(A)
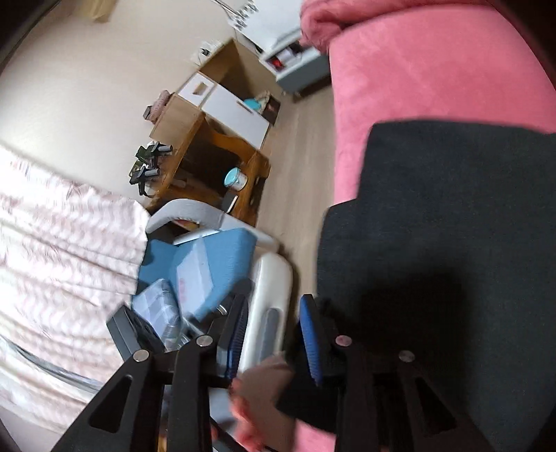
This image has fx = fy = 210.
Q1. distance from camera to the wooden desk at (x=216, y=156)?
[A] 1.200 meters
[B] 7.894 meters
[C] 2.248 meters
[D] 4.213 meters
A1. A

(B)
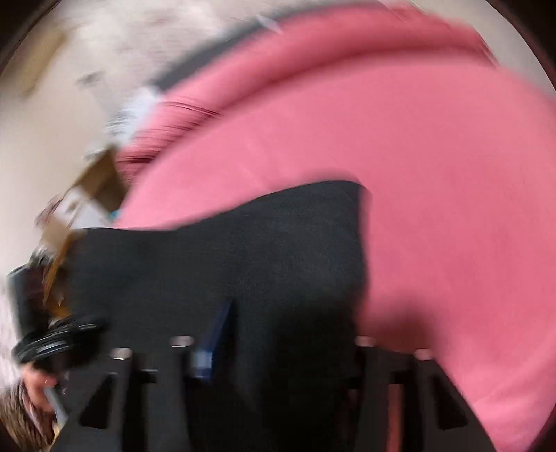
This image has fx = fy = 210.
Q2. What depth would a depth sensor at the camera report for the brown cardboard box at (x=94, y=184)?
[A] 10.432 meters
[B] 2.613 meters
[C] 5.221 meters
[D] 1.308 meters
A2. D

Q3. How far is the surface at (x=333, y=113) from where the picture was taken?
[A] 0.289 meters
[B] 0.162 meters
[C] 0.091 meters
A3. A

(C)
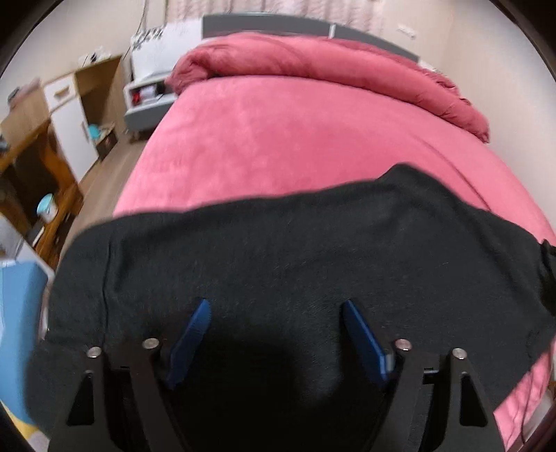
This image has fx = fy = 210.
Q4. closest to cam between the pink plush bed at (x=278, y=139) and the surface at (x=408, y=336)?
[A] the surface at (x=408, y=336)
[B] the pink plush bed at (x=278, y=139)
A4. A

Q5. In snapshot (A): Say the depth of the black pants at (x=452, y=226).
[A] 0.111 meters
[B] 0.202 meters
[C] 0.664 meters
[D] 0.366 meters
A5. A

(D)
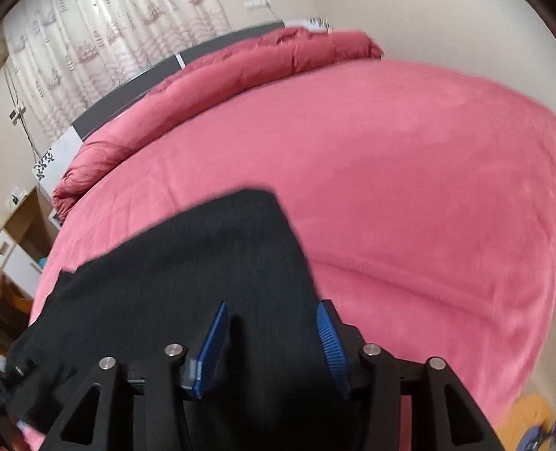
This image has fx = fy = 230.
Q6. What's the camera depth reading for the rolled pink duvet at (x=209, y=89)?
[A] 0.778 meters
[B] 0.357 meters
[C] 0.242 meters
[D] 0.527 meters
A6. A

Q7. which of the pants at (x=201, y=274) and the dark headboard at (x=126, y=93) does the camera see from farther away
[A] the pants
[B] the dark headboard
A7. B

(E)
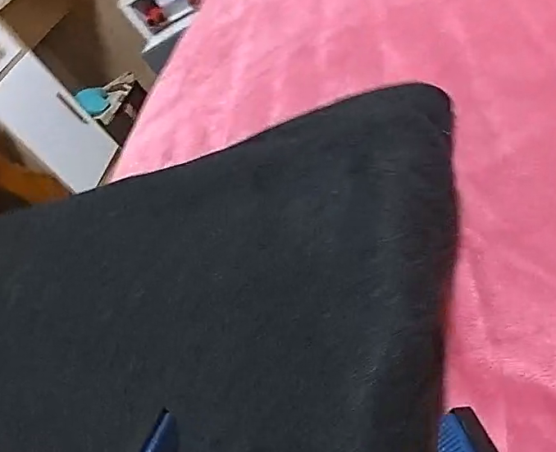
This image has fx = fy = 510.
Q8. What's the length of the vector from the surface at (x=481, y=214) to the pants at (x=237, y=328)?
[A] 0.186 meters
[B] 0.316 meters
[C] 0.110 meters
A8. C

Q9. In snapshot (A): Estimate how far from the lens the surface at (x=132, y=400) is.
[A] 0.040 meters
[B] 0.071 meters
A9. A

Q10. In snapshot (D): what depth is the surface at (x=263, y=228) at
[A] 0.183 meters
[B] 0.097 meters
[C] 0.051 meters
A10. A

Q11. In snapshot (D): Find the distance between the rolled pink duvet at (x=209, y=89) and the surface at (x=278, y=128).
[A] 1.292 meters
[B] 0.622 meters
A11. B

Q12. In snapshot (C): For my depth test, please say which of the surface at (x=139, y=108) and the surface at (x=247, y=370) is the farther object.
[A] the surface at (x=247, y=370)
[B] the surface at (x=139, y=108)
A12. B

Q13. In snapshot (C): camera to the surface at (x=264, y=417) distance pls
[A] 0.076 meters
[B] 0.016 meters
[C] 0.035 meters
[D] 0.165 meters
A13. A

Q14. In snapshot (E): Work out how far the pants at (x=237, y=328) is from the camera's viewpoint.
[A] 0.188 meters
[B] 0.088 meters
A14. A

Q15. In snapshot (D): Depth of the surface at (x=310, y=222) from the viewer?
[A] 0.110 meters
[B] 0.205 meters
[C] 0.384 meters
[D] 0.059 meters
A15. B

